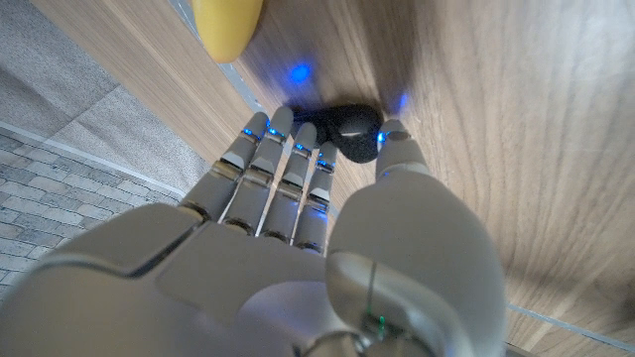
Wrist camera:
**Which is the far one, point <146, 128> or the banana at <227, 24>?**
point <146, 128>

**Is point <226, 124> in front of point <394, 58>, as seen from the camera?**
No

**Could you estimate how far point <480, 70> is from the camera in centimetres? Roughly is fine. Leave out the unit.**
10

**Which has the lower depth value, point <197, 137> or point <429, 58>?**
point <429, 58>

